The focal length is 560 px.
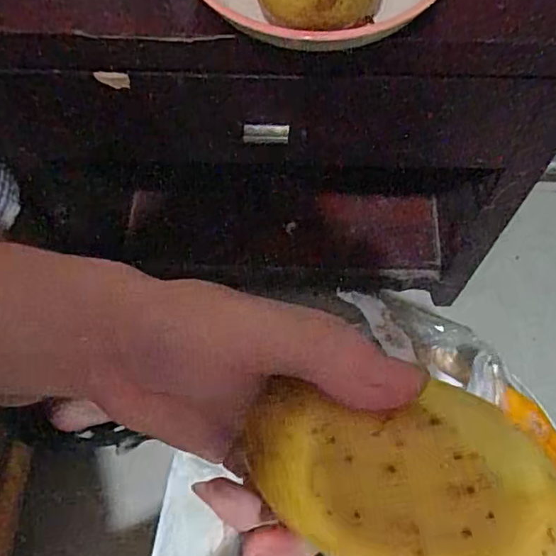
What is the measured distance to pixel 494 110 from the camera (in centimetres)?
49.3

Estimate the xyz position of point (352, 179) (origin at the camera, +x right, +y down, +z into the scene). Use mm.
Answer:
(78, -104, 575)

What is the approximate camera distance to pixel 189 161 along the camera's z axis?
1.831ft

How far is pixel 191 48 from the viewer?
0.42m

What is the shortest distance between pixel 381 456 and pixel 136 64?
15.41 inches

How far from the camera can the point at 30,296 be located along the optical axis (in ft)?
0.75

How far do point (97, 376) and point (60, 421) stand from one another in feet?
1.82

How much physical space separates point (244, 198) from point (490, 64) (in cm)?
27.9

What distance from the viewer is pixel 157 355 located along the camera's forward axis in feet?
0.68

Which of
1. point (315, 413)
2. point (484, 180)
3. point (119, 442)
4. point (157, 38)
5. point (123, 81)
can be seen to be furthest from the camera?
point (119, 442)

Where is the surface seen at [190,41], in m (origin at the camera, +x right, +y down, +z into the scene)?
(-0.066, -0.178, 0.411)

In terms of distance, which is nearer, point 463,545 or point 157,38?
point 463,545

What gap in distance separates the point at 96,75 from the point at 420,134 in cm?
29.4

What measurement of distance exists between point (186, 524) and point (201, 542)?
17mm

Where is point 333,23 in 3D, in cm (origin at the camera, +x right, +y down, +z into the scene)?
(3.6, -16.6, 35.3)

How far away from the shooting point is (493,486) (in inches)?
5.51

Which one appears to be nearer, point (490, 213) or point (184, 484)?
point (184, 484)

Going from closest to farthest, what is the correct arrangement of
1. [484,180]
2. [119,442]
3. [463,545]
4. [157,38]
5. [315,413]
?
[463,545] < [315,413] < [157,38] < [484,180] < [119,442]

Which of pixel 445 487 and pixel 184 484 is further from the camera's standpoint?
pixel 184 484

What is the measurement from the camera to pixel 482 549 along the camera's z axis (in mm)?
136

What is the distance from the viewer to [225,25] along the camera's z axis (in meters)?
0.40

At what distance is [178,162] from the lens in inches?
22.03

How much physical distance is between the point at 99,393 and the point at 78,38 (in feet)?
1.04
